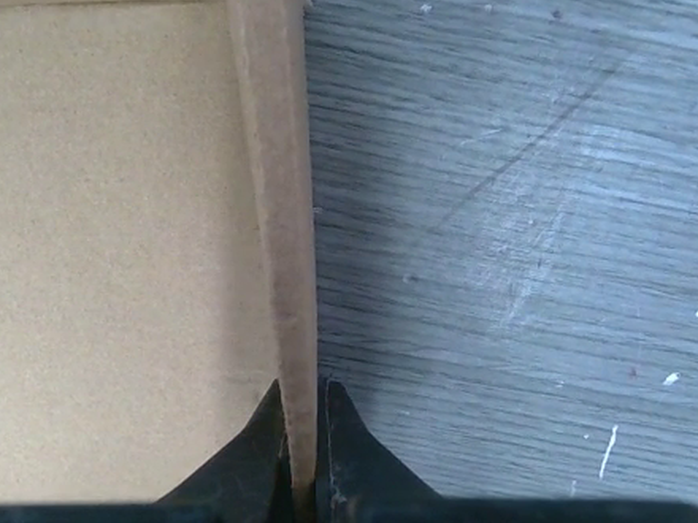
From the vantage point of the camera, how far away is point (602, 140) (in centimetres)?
13.1

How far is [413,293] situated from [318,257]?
0.024 meters

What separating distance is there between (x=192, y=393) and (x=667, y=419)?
11.8 cm

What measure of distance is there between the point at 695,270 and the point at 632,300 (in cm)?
1.4

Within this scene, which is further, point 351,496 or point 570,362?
point 570,362

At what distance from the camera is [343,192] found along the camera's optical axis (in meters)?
0.137

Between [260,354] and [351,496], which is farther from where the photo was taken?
[260,354]

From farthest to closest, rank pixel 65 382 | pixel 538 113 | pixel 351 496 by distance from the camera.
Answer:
pixel 65 382 > pixel 538 113 > pixel 351 496

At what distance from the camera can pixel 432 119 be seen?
0.427ft

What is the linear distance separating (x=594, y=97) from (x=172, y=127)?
0.084 meters

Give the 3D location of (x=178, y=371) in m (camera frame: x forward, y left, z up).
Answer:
(0.149, 0.042, -0.027)

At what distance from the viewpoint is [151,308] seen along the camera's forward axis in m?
0.143

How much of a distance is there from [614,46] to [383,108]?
0.045m

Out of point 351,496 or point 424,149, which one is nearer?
point 351,496

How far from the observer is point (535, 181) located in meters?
0.134

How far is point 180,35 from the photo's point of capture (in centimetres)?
12.2

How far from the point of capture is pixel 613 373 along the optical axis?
0.151 metres

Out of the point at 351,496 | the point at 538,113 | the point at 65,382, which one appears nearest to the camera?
the point at 351,496

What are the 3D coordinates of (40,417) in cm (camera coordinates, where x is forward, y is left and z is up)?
(15.3, 8.0, -4.0)

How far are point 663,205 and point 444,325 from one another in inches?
2.07

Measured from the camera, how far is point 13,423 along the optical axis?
0.154 metres

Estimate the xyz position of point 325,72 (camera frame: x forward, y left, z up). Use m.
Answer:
(0.127, 0.005, 0.038)

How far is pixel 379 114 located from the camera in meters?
0.130
